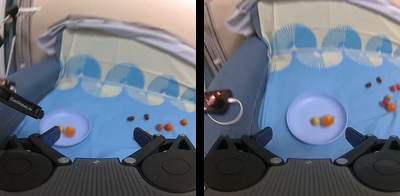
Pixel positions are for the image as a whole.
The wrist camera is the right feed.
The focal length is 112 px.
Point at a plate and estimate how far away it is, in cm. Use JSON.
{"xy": [306, 104], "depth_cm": 40.8}
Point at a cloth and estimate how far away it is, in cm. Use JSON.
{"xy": [327, 81], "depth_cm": 49.8}
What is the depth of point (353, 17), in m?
0.500
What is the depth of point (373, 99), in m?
0.419
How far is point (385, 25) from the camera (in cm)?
50.6
